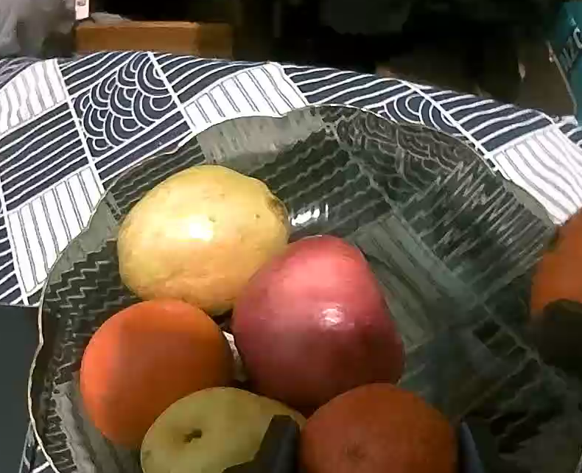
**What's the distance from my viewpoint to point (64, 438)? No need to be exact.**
The distance from the camera to point (64, 438) is 17 cm.

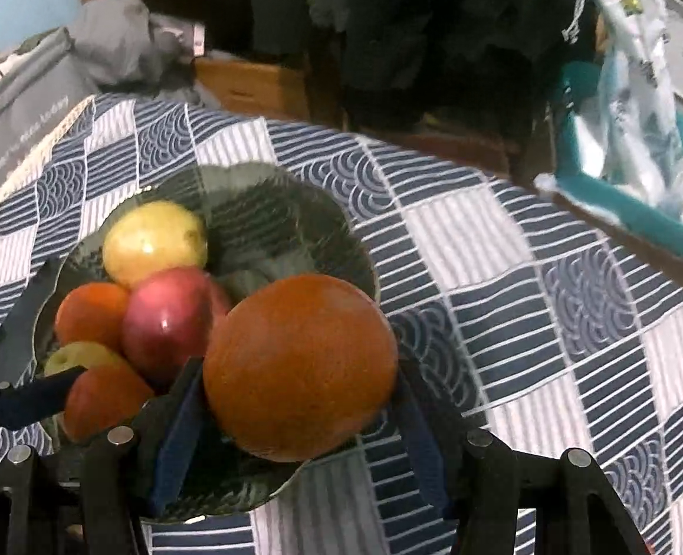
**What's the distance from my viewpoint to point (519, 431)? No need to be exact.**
The distance from the camera to point (519, 431) is 18 cm.

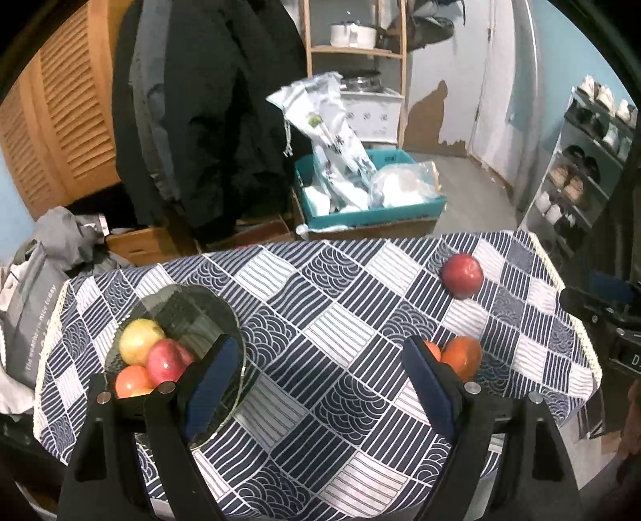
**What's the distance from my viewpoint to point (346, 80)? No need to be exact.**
The distance from the camera to point (346, 80) is 63 cm.

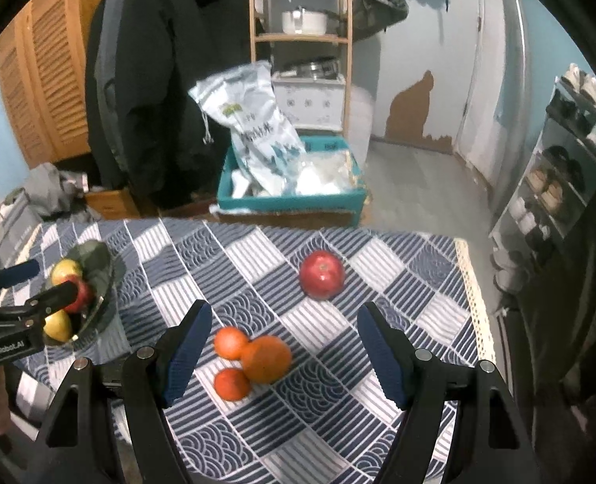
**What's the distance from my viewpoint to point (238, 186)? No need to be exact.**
The distance from the camera to point (238, 186) is 61 cm.

